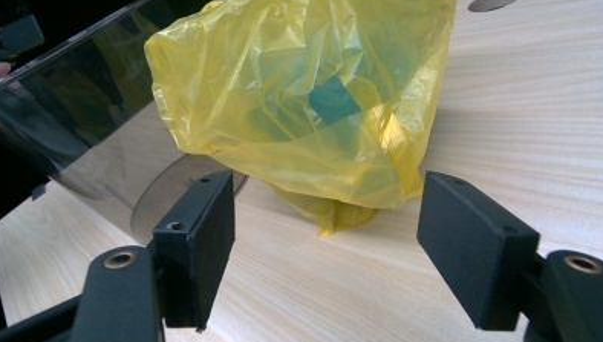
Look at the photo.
Estimate the extra distance from the camera to the surface at (x=444, y=128) compared with the surface at (x=319, y=289). [cm] Digits only.
5.4

how far away is the surface at (x=100, y=194) from the camera in this shot
[cm] Digits only.
23.5

what's the real distance the surface at (x=591, y=36) to the surface at (x=459, y=138)
[cm] Digits only.
13.6

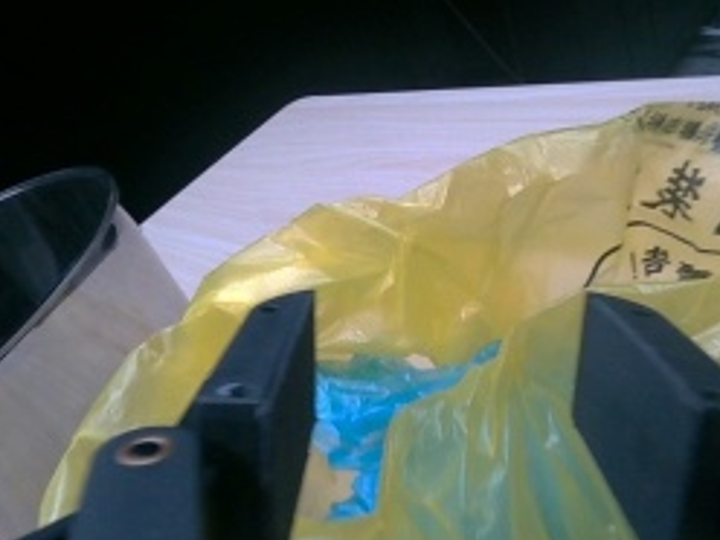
Estimate the extra distance from the camera to the surface at (x=245, y=50) compared with the surface at (x=24, y=288). [cm] Digits only.
93.4

how far away is the surface at (x=521, y=50) from the camera in this shot
[cm] Digits only.
139.6

what's the real distance the surface at (x=245, y=50) to the surface at (x=521, y=50)
[cm] Digits only.
60.6

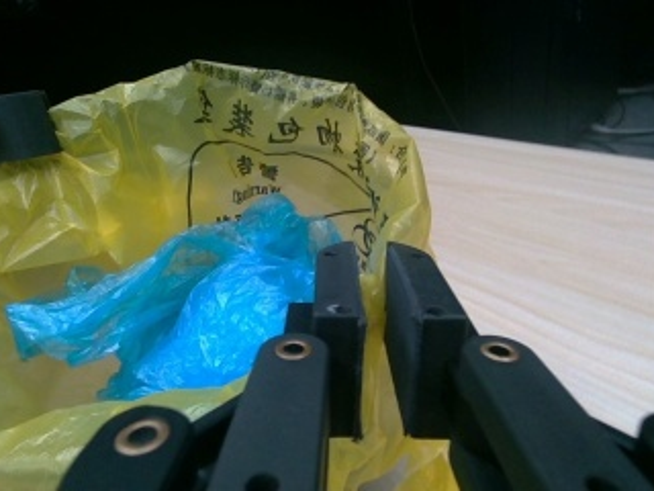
Estimate the extra distance from the camera to the surface at (x=583, y=377) compared with the surface at (x=293, y=99). [cm] Digits only.
7.8

how far away is the surface at (x=25, y=207) from the camera in this shot
[cm] Digits only.
18.2

what's the real distance the surface at (x=238, y=33) to the surface at (x=542, y=91)
[cm] Digits only.
95.6

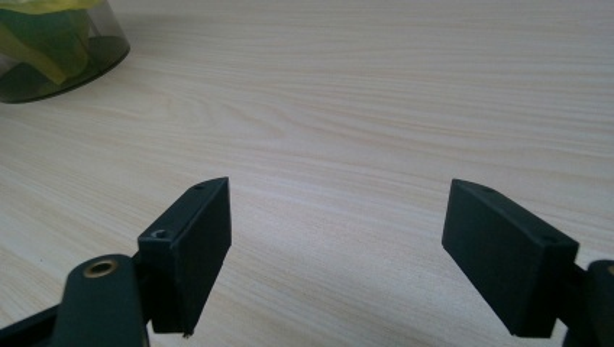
Estimate the extra distance from the camera to the surface at (x=144, y=122) compared with the surface at (x=77, y=180). [cm] Digits only.
3.7

how far away is the surface at (x=532, y=80) from the camera in this shot
[cm] Digits only.
21.1

what's the real distance the surface at (x=144, y=122) to the surface at (x=594, y=300)
[cm] Digits only.
27.2

